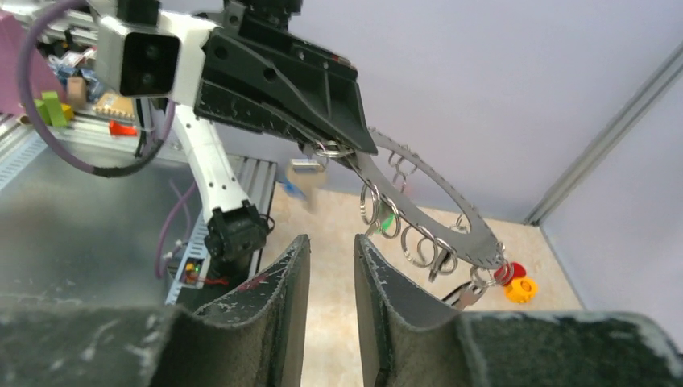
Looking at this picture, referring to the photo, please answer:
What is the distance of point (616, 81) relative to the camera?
70.5 centimetres

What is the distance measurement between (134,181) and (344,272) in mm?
463

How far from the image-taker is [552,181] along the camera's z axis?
0.890 metres

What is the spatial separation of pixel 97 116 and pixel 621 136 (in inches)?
47.15

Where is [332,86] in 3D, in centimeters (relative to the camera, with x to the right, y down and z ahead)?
(-0.7, -7.6, 24.2)

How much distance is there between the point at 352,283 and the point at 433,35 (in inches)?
19.27

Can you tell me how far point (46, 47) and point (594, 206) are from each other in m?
1.517

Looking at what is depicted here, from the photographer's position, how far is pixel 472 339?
3.4cm

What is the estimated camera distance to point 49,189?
64.0cm

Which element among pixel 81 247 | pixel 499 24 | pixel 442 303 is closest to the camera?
pixel 442 303

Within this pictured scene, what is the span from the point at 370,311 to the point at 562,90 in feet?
2.649

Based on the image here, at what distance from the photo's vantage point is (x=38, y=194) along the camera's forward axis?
625mm

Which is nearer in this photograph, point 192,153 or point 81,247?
point 192,153

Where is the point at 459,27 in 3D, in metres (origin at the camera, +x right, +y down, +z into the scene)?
(0.216, -0.310, 0.635)

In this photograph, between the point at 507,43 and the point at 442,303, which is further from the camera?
the point at 507,43

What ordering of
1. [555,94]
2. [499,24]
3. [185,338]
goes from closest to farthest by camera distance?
[185,338] → [499,24] → [555,94]

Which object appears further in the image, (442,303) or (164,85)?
(164,85)

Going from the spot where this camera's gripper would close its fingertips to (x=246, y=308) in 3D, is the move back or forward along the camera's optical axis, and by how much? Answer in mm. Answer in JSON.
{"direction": "back", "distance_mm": 74}

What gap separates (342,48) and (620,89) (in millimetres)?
584

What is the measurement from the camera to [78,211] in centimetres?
62.3

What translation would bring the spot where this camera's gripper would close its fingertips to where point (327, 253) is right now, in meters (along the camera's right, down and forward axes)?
(-0.025, 0.095, 0.549)

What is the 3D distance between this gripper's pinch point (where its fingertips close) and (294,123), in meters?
0.093

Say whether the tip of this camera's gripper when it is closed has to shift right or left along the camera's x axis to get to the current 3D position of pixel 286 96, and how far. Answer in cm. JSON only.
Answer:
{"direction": "left", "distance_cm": 2.9}

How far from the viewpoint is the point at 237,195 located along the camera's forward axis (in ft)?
1.724

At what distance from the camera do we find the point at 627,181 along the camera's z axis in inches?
29.13

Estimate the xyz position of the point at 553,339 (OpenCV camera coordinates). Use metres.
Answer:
(0.020, 0.013, 0.032)

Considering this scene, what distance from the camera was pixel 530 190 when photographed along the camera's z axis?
0.910 m
